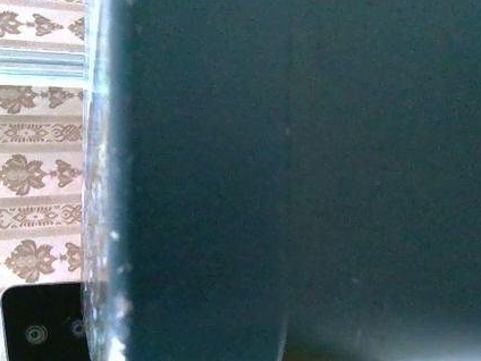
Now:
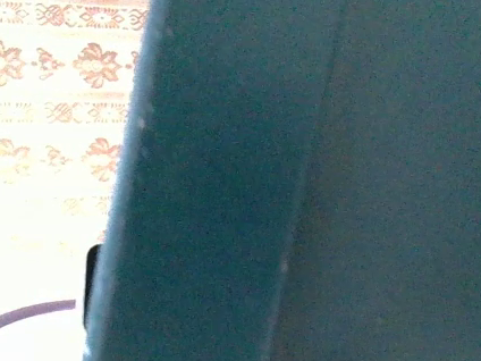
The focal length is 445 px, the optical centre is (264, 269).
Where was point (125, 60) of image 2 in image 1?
[50, 168]
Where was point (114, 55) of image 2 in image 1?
[39, 164]
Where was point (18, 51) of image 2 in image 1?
out of view
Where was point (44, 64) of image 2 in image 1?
out of view
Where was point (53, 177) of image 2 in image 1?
out of view
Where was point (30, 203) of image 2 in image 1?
out of view
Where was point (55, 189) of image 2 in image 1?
out of view
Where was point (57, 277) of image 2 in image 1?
out of view
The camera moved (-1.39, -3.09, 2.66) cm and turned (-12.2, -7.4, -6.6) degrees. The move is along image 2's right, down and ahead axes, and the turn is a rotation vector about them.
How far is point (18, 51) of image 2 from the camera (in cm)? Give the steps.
Same point in image 1: out of view, so can't triangulate
Depth by eye ≈ 64.6 cm
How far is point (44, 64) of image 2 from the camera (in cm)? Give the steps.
Same point in image 1: out of view, so can't triangulate
Depth by eye ≈ 65.5 cm
